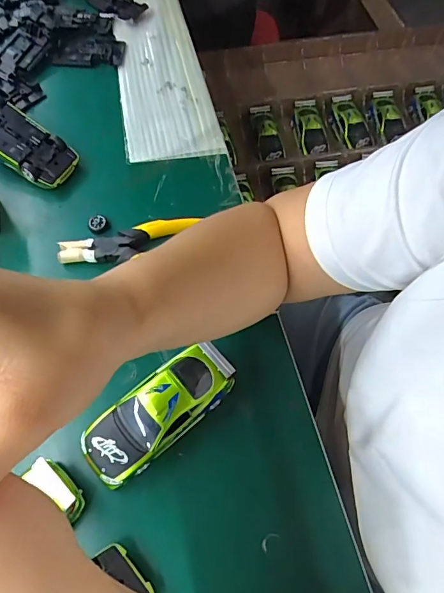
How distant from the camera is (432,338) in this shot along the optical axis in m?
0.27

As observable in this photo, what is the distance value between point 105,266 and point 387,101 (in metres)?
0.67

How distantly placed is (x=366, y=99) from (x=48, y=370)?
2.699 ft

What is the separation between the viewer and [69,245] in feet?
1.35

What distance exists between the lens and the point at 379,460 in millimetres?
307

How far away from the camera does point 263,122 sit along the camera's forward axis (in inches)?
30.22

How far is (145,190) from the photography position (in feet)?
1.51

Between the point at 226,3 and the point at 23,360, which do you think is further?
the point at 226,3

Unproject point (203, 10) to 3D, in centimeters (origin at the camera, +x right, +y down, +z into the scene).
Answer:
(-3.9, -60.6, 90.6)

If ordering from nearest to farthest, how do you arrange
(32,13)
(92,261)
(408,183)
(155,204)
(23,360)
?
(23,360) < (408,183) < (92,261) < (155,204) < (32,13)

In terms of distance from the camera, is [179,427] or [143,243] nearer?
[179,427]

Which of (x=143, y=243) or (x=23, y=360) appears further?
(x=143, y=243)

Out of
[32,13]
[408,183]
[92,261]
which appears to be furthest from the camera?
[32,13]

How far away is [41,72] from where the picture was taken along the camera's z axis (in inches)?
20.03

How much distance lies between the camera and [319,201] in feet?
1.01

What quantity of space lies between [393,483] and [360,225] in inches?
6.98

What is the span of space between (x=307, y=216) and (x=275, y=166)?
1.480 ft

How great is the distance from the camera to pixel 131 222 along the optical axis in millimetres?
435

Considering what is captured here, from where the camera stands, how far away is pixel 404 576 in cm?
27.1

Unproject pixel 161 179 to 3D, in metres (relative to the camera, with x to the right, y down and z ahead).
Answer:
(-0.066, -0.127, 0.464)

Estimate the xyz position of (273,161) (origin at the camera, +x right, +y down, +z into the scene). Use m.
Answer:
(0.089, -0.230, 0.730)

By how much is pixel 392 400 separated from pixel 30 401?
24.5 centimetres

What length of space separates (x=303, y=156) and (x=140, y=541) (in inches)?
24.24
